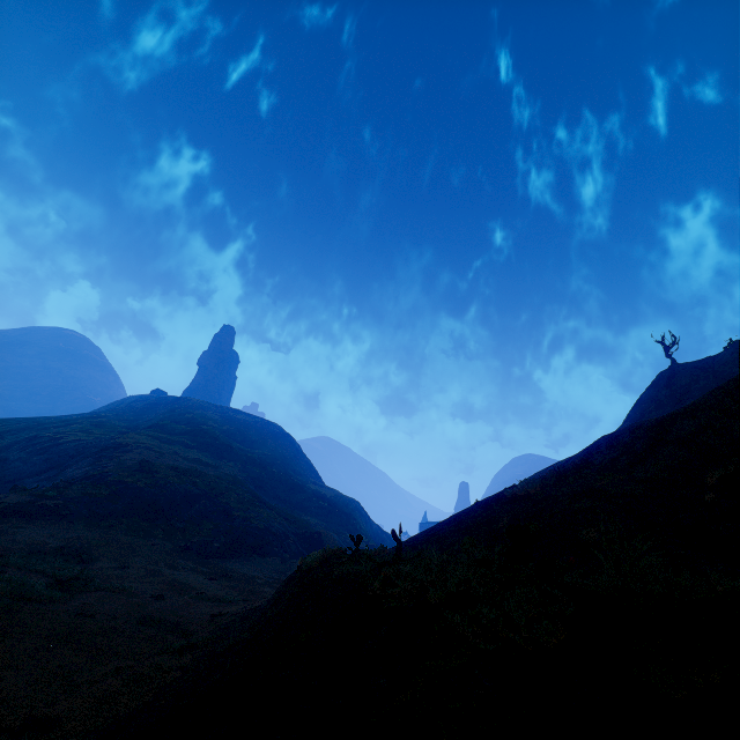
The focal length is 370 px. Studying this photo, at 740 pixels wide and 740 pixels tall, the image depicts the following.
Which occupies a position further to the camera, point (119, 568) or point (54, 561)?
point (119, 568)

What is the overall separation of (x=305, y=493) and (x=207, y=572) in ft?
133

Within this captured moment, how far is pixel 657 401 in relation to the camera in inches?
1199

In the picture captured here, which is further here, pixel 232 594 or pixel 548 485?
pixel 232 594

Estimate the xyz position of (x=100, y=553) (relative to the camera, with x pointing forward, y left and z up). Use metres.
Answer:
(18.64, 13.60, -9.23)

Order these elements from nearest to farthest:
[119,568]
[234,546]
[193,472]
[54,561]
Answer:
1. [54,561]
2. [119,568]
3. [234,546]
4. [193,472]

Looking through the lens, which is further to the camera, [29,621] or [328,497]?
[328,497]

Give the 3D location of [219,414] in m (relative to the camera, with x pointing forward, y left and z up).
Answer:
(76.56, 31.22, -9.21)

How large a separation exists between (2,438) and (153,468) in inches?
1272

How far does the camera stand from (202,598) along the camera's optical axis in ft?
45.5

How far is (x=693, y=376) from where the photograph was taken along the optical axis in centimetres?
2869

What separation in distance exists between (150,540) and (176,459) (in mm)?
21839

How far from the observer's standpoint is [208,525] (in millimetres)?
28609

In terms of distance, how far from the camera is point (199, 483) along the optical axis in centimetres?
3453

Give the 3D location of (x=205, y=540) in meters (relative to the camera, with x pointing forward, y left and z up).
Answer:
(26.09, 11.62, -12.03)

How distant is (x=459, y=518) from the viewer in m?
9.58

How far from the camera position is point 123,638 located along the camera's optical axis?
27.6 feet

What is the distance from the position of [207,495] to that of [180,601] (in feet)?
73.1

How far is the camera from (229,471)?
49.5 m

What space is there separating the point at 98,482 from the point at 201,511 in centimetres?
779

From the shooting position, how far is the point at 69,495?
2448 cm

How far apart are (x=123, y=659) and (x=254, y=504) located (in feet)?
105

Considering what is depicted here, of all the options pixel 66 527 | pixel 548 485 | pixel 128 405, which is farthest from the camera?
pixel 128 405
